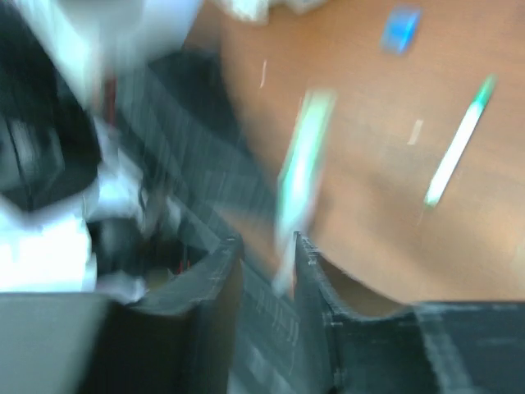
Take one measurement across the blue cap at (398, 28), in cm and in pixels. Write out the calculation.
Real size ~ 3.6 cm
Edges: (385, 24), (414, 34)
Apparent size = sqrt((414 - 385)**2 + (34 - 24)**2) = 31 px
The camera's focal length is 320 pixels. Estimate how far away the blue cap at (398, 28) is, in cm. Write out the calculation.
Distance from the camera = focal length * real size / apparent size = 320 * 3.6 / 31 = 37.2 cm
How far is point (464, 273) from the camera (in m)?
0.302
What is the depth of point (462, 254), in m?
0.305
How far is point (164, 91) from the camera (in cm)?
14.8
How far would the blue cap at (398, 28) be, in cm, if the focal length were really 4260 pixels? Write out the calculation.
Distance from the camera = focal length * real size / apparent size = 4260 * 3.6 / 31 = 494.7 cm
